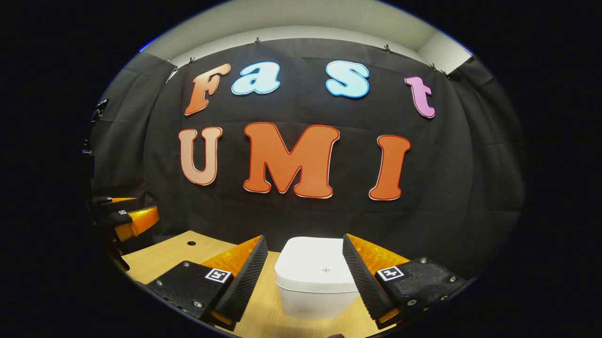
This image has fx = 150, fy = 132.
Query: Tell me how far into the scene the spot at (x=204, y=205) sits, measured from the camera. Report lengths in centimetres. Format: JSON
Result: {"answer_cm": 61.7}
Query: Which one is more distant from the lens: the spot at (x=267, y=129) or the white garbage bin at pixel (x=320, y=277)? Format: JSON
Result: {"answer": "spot at (x=267, y=129)"}
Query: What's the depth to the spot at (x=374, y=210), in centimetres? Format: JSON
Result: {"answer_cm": 56.6}
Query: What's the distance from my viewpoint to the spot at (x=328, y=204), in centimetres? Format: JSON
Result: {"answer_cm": 56.9}
